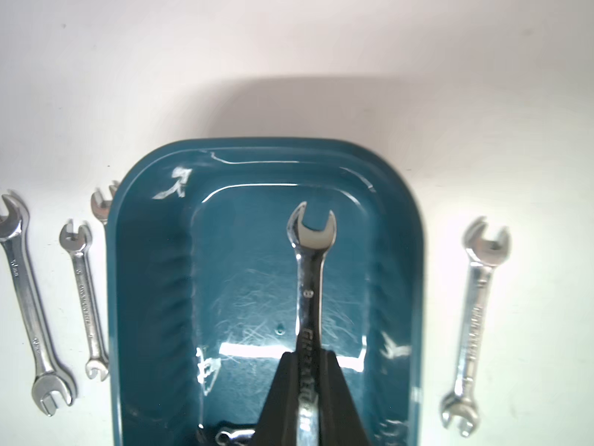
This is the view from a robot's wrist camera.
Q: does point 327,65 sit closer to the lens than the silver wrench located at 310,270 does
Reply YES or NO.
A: NO
